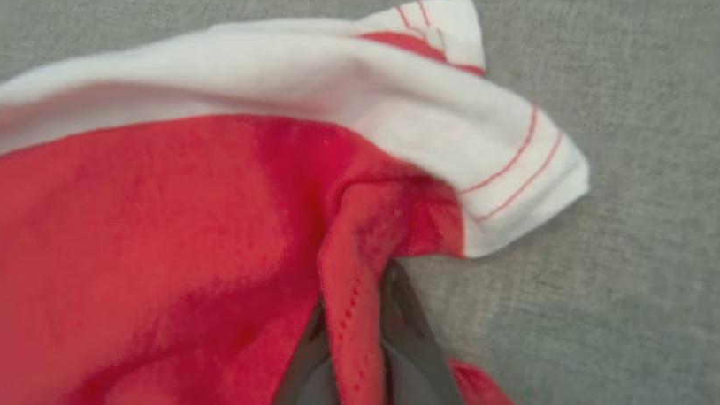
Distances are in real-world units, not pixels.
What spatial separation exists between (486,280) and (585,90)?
55mm

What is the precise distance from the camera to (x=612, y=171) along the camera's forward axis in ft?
0.338

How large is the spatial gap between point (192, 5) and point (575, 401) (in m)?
0.162

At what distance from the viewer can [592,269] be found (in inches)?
3.79

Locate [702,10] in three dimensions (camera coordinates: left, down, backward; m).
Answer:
(-0.088, -0.050, -0.115)

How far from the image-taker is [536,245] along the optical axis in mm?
100

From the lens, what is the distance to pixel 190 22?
149 mm

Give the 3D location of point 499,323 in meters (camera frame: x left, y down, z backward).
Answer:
(-0.031, 0.027, -0.096)

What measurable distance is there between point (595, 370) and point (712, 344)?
0.93 inches

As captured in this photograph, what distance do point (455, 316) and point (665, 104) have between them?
0.236ft

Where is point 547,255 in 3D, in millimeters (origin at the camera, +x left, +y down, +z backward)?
(-43, 12, -99)

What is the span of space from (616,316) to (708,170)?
0.040 metres

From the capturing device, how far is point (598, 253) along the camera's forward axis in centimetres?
9.7

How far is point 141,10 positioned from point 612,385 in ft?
0.594

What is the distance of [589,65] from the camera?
0.375 ft

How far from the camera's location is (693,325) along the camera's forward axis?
0.089 m

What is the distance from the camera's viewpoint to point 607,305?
93 mm

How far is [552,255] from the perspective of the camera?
0.324 ft
